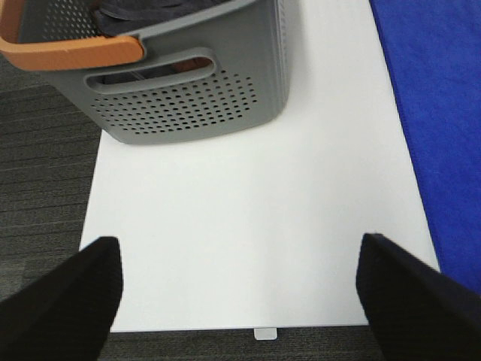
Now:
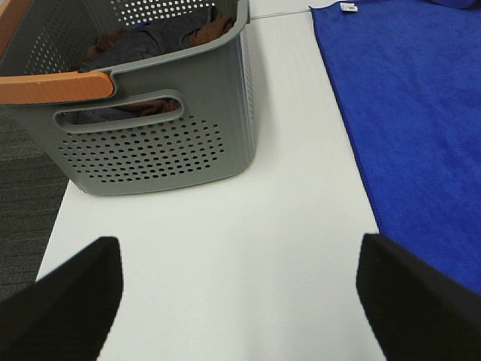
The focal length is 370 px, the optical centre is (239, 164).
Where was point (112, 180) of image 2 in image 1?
[145, 132]
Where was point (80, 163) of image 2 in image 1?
[113, 118]
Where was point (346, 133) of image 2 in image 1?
[386, 71]
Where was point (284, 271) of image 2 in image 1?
[319, 220]
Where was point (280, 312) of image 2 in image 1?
[316, 259]
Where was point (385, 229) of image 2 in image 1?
[423, 178]
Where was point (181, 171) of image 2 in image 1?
[213, 122]
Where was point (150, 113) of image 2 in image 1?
[181, 71]
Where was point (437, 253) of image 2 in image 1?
[475, 203]
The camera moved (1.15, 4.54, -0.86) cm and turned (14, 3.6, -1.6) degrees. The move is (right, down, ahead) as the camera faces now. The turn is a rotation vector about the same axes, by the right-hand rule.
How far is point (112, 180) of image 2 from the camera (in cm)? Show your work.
Match in image 1: (145, 132)
Lens distortion: small
Corrected for the turn = (145, 132) rotated by (-14, -3.6, 1.6) degrees = (119, 220)
Parallax in y = 220 - 180 = 40 px
Pixels from centre = 220 - 164 = 56 px
Depth = (focal length × move down - pixels from centre × move ahead) / parallax = (370 × 4.54 - 56 × (-0.86)) / 40 = (1679.8 - (-48.16)) / 40 = 1727.96 / 40 = 43.2 cm
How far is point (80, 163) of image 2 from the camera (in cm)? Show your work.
Match in image 1: (113, 118)
Lens distortion: small
Corrected for the turn = (113, 118) rotated by (-14, -3.6, 1.6) degrees = (87, 205)
Parallax in y = 205 - 163 = 42 px
Pixels from centre = 205 - 164 = 41 px
Depth = (focal length × move down - pixels from centre × move ahead) / parallax = (370 × 4.54 - 41 × (-0.86)) / 42 = (1679.8 - (-35.26)) / 42 = 1715.06 / 42 = 40.8 cm
